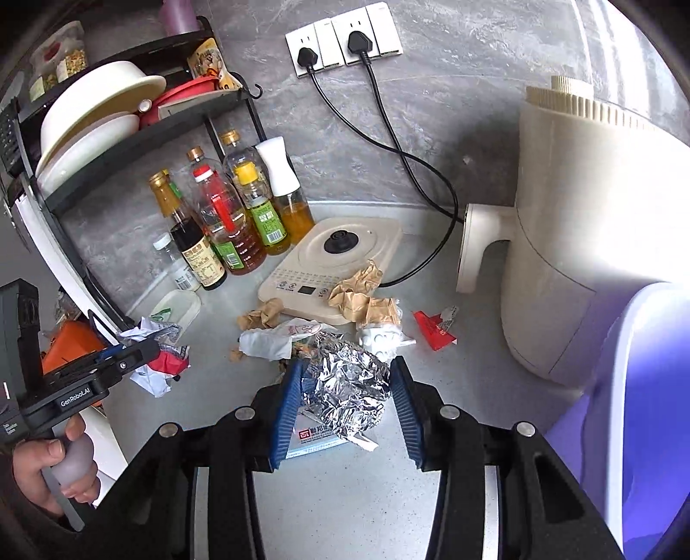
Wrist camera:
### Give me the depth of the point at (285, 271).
Relative to the camera, the point at (285, 271) sits at a depth of 40.3 centimetres.

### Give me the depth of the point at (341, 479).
Relative to the camera, the point at (341, 479) sits at a depth of 20.2 centimetres.

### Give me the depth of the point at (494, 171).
Relative to the camera, the point at (494, 171) sits at a depth of 30.2 centimetres.

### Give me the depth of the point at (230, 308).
Relative to the camera, the point at (230, 308) sits at a depth of 41.9 centimetres.

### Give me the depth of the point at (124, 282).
Relative to the camera, the point at (124, 282) sits at a depth of 39.7 centimetres.

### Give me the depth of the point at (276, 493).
Relative to the camera, the point at (276, 493) sits at a depth of 20.0 centimetres.

